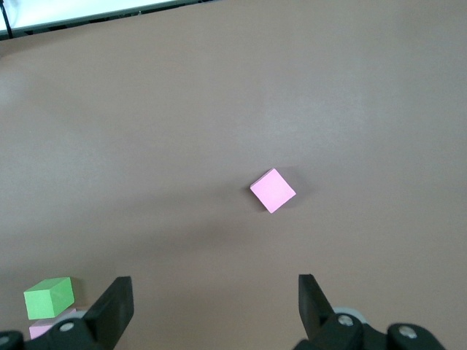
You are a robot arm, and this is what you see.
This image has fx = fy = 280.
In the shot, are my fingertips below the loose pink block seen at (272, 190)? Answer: yes
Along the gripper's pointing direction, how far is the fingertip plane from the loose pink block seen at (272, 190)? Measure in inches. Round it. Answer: 14
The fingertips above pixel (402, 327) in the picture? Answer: yes
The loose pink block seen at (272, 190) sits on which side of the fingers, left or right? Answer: right
